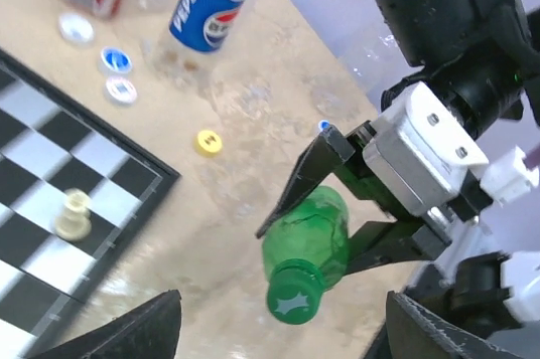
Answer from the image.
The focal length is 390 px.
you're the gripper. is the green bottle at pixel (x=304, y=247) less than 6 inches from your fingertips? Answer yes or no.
Yes.

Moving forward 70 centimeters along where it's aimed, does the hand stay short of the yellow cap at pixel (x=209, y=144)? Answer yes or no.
No.

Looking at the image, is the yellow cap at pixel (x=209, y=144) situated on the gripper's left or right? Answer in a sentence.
To line up with the yellow cap at pixel (x=209, y=144), the gripper must shift left.

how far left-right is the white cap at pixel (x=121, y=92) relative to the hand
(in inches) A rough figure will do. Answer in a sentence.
Laterally, the white cap at pixel (x=121, y=92) lies away from the gripper tips by 7 inches left.

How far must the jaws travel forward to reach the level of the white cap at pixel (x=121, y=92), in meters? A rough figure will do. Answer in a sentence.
Along the gripper's pointing direction, the white cap at pixel (x=121, y=92) lies ahead of the fingertips by 0.31 meters.

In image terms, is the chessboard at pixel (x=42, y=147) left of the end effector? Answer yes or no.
Yes.

